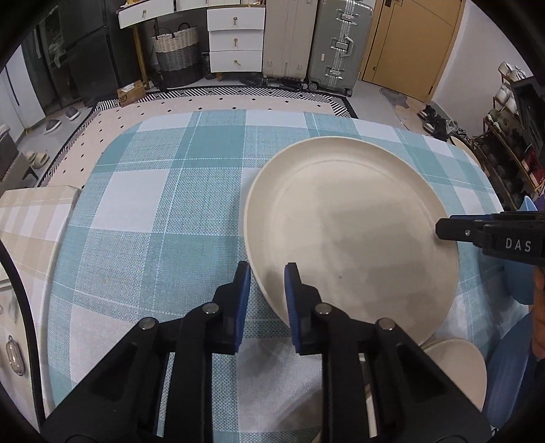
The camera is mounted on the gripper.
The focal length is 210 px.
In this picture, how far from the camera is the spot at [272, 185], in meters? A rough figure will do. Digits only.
0.19
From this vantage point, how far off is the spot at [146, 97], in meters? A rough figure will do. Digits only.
1.40
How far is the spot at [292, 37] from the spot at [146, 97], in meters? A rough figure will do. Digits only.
1.29
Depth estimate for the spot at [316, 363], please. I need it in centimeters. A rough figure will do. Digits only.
13
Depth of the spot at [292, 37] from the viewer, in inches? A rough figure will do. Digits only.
44
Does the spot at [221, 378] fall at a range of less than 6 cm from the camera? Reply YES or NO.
NO
